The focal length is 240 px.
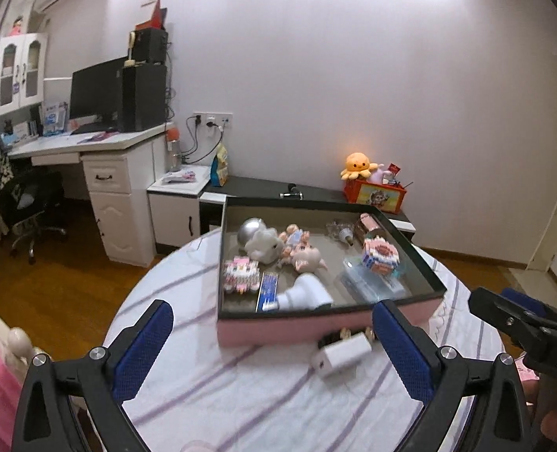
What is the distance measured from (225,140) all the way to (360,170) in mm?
806

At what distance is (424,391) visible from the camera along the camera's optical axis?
2.18 inches

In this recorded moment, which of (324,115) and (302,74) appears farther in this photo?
(324,115)

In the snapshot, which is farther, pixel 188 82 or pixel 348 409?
pixel 188 82

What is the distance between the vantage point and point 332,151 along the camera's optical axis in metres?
1.38

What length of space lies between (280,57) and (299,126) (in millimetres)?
425

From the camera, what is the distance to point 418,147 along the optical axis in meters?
1.31

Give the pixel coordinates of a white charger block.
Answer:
(341, 356)

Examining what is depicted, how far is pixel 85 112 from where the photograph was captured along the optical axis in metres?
1.08

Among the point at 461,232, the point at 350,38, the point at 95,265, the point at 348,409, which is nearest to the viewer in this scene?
the point at 348,409

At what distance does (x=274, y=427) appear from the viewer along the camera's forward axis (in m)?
0.15

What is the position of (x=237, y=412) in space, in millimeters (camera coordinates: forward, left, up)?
(162, 34, -162)

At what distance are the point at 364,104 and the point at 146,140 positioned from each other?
1.22m

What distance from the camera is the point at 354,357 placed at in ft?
0.63

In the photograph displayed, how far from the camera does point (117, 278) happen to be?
43.96 inches

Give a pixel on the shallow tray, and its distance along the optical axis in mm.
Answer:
(316, 327), 223 mm

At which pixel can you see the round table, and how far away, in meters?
(237, 397), 0.175 meters

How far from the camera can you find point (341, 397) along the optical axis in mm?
184

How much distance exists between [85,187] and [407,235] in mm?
2400

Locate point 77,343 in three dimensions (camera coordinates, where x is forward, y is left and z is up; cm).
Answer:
(71.9, 91.9, -53.5)
